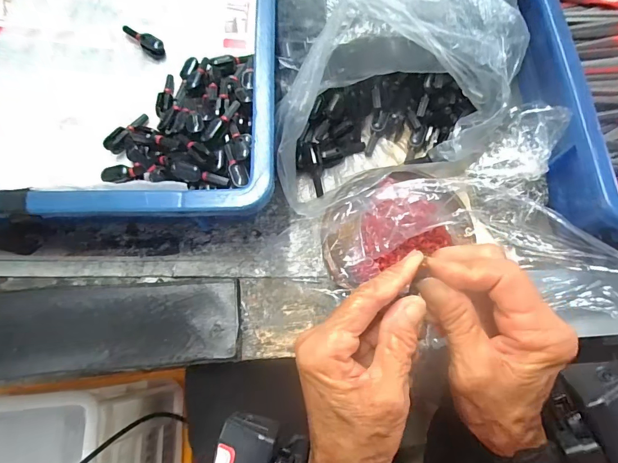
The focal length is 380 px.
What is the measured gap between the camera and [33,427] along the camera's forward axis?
453mm

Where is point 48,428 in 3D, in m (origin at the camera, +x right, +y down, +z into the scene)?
(-0.307, 0.233, 0.466)

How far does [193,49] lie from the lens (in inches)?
13.94

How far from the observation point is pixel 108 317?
0.944 feet

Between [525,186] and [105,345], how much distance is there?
336mm

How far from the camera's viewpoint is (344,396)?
0.18m

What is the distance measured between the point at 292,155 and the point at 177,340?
15.9 cm

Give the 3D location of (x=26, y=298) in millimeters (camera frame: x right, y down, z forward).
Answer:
(-208, 50, 292)

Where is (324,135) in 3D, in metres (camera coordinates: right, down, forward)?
(0.014, -0.082, 0.327)

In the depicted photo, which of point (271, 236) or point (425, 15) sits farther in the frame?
point (271, 236)

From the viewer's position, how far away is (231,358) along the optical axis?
0.27 meters

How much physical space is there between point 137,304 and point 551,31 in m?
0.36

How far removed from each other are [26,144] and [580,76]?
42.4 centimetres

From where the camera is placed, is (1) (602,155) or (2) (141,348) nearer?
(1) (602,155)

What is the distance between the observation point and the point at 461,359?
19.3 centimetres

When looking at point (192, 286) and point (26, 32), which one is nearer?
point (192, 286)

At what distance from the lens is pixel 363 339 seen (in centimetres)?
21.9

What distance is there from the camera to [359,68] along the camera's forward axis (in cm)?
30.6

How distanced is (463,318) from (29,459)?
0.52 m

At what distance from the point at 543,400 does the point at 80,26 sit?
459 millimetres

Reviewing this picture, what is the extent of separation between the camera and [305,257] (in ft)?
1.00

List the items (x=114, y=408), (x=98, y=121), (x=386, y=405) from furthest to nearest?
(x=114, y=408) > (x=98, y=121) > (x=386, y=405)

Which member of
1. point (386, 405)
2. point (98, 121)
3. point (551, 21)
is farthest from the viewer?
point (98, 121)
